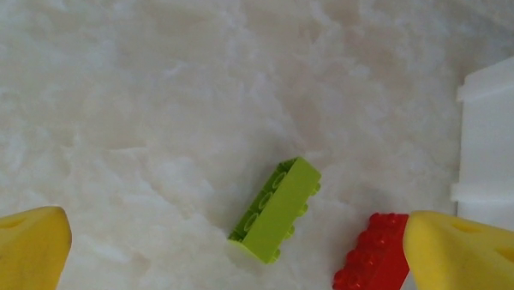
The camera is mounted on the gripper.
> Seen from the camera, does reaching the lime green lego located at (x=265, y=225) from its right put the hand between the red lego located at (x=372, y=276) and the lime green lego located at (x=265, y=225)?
Yes.
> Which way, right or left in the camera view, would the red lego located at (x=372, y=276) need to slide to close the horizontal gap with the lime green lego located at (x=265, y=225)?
Left.
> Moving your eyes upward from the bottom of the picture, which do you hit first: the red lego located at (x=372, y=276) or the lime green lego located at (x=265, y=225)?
The red lego.
